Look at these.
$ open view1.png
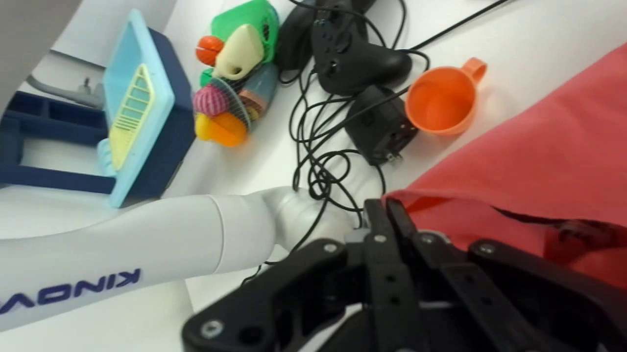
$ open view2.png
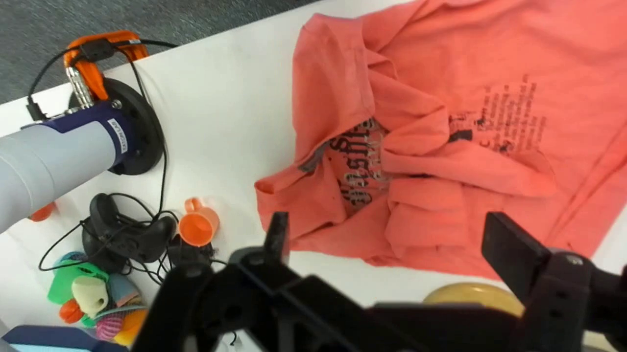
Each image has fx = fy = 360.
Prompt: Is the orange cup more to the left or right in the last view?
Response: Left.

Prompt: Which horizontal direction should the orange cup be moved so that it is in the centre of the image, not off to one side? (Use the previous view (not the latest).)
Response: Left.

